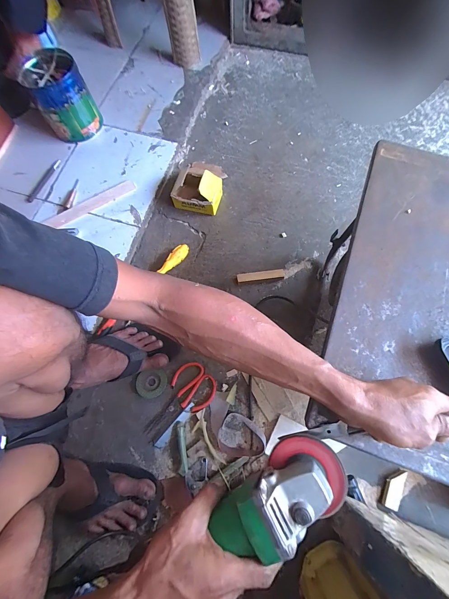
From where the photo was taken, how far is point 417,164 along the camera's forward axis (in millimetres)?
455

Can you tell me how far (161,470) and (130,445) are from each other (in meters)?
0.084

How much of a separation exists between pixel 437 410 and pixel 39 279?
39.0cm

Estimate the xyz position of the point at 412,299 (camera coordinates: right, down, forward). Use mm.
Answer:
(272, 0, 383)

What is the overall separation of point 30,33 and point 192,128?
0.429 metres

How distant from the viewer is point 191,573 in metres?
0.244

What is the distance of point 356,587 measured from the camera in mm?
407

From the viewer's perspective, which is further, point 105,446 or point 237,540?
point 105,446

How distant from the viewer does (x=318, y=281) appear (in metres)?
0.634

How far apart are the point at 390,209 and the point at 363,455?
46.9 centimetres

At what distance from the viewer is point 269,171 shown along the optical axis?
749 millimetres

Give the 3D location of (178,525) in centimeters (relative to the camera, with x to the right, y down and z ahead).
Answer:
(-4.7, 23.3, 27.2)

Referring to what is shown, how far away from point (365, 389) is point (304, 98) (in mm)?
915

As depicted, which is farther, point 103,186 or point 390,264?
point 103,186

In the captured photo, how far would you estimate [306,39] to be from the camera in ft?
3.084

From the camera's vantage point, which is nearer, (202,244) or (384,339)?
(384,339)

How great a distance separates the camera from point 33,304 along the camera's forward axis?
0.215 meters

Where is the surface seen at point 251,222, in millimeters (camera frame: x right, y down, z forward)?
(73, -206, 703)

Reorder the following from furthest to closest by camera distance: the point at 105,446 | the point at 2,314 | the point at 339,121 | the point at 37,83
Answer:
the point at 339,121 → the point at 37,83 → the point at 105,446 → the point at 2,314

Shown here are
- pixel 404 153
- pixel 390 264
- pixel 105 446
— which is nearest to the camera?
pixel 390 264

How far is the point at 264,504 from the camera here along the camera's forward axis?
0.851 ft

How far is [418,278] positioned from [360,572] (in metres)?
0.477

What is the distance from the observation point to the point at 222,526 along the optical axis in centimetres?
27.6
